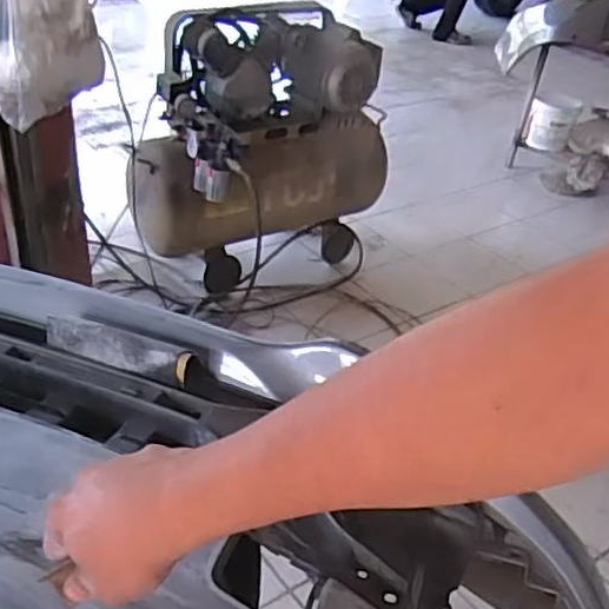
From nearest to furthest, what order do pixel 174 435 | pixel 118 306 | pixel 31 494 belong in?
pixel 31 494
pixel 174 435
pixel 118 306

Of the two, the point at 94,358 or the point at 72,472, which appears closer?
the point at 72,472

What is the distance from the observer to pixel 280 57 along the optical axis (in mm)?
2331

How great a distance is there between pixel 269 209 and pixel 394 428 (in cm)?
213.2

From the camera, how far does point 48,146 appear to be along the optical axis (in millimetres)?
1565

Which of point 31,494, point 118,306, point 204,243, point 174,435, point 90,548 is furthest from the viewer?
point 204,243

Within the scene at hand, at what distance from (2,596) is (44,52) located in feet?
3.601

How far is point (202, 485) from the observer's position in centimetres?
33.7

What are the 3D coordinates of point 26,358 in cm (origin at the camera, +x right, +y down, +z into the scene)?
(-25.6, 5.0, 64.8)

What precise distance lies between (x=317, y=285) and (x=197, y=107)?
72.3 cm

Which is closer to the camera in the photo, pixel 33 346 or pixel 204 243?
pixel 33 346

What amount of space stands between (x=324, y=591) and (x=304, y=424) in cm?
20.8

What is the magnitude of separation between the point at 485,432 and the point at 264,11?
2231 mm

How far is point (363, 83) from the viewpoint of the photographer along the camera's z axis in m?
2.288

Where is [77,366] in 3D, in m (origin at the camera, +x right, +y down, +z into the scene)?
(-0.207, 0.057, 0.643)

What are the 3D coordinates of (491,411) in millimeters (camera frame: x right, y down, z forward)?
(74, 43, 289)

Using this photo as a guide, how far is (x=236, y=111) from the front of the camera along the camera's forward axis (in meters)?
2.289

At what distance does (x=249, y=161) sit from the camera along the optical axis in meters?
2.226

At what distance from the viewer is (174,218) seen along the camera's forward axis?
2.208 metres

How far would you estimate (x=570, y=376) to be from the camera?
0.909ft

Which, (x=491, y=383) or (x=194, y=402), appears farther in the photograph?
(x=194, y=402)

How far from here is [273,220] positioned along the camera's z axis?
2.491 meters

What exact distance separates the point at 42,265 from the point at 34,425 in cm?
124.0
